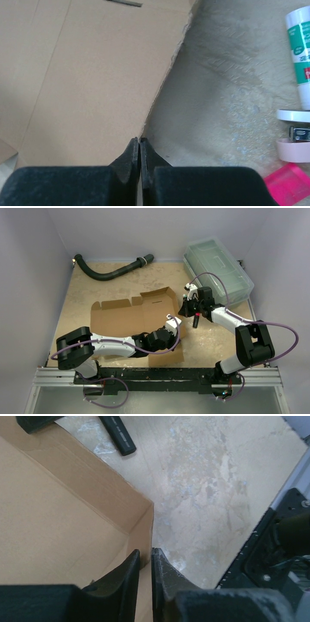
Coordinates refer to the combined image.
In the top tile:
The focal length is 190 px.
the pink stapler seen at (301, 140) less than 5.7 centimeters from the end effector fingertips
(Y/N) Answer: N
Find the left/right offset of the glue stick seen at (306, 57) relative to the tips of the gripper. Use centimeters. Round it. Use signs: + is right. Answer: 13
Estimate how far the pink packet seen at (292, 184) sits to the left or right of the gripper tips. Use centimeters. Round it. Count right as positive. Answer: 12
